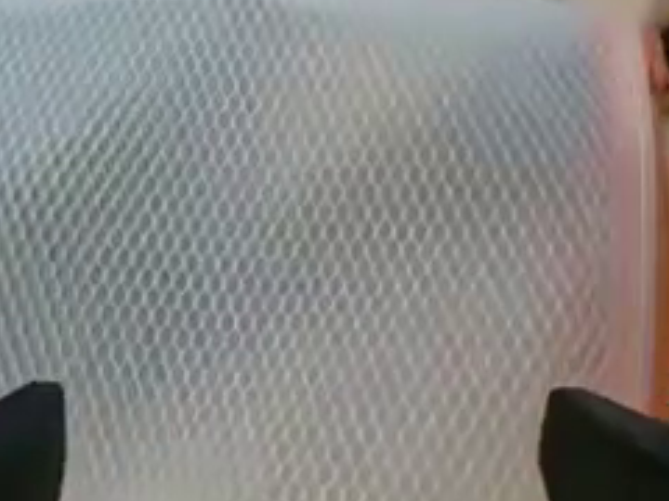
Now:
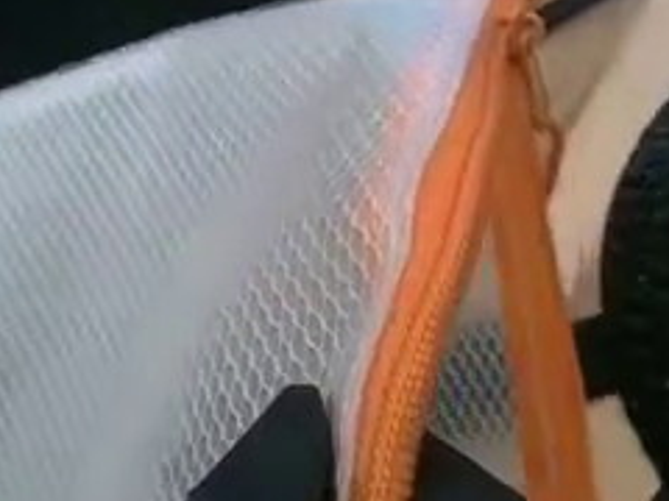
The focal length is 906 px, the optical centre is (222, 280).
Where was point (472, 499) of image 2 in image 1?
on the gripper
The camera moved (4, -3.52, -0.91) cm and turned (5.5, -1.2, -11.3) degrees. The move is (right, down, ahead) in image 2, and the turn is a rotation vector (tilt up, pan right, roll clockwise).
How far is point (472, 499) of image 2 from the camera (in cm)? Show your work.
Same point in image 1: it moves with the camera, so can't triangulate
Depth ~ 7.5 cm
